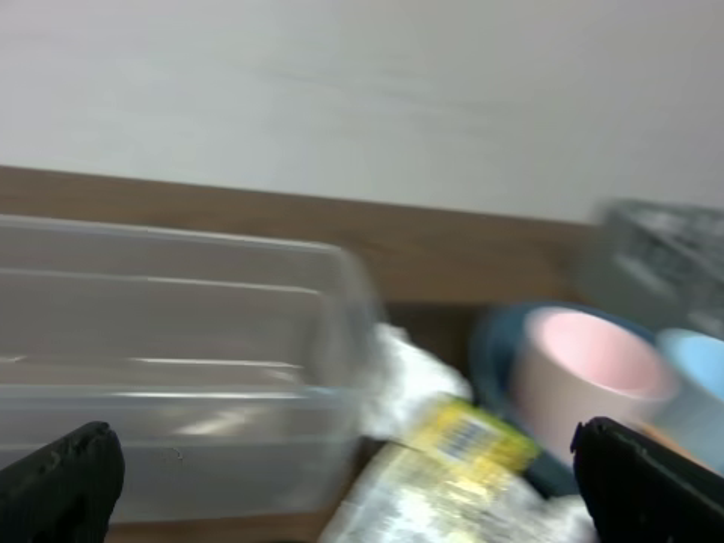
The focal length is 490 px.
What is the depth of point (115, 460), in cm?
9.5
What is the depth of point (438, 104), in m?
0.591
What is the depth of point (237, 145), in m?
0.570
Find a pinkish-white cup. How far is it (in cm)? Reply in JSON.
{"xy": [570, 386], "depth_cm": 26.5}
